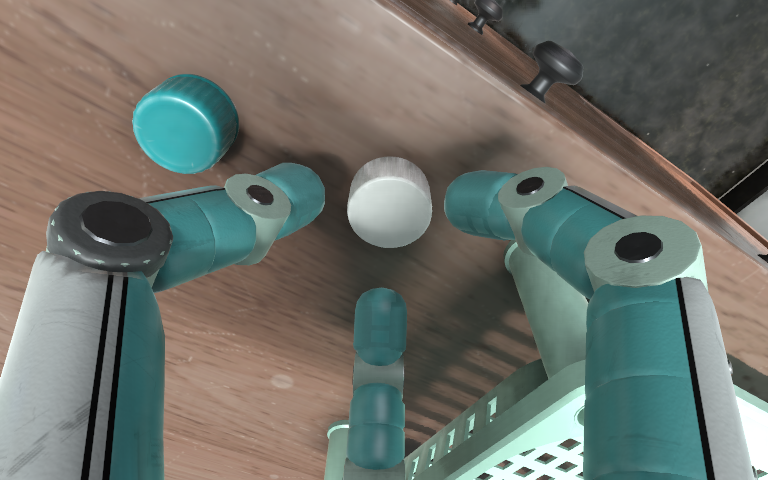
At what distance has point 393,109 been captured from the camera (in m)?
0.142

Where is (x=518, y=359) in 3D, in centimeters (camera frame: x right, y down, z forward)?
(6.7, 5.9, 21.4)

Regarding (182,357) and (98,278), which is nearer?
(98,278)

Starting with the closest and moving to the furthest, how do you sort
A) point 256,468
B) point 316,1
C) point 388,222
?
1. point 316,1
2. point 388,222
3. point 256,468

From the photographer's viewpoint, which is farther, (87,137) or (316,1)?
(87,137)

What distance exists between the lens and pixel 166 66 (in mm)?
136

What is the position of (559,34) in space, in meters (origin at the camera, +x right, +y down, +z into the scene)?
(0.348, -0.408, 0.857)

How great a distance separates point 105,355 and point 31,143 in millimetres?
138

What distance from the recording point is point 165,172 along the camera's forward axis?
0.157 meters

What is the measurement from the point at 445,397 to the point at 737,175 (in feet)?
3.794

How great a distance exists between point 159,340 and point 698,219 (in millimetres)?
187

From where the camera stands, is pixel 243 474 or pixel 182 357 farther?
pixel 243 474

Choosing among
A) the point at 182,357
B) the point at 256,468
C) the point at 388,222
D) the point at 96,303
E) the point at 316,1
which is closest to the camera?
the point at 96,303

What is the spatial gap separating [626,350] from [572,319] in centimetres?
7.4

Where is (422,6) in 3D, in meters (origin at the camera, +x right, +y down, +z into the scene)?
(0.028, -0.171, 0.316)

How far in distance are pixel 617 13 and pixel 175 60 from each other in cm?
94.8

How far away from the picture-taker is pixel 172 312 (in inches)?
7.84

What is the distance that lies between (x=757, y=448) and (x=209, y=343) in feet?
0.832

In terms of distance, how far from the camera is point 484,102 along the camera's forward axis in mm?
141

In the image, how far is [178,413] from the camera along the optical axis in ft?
0.807

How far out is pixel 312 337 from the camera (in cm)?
20.7

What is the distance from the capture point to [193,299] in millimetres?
194

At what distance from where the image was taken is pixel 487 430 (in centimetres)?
13.3
